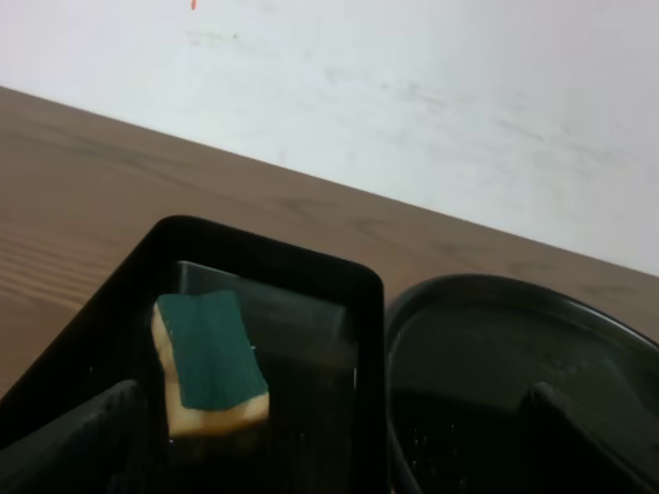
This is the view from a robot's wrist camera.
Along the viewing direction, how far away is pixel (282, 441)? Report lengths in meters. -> 0.266 m
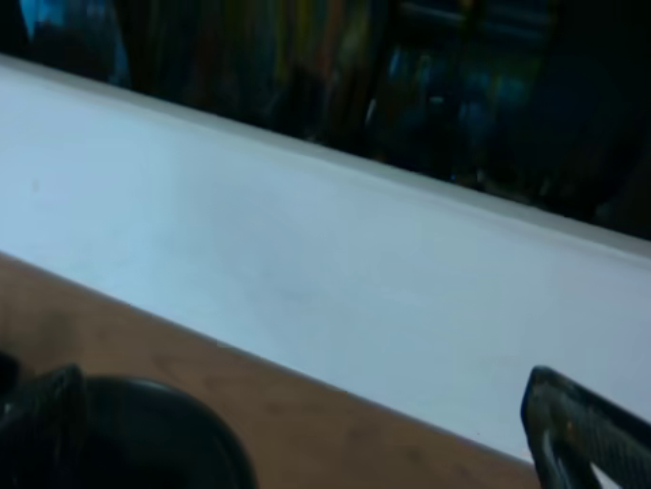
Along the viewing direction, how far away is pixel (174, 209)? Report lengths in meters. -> 0.767 m
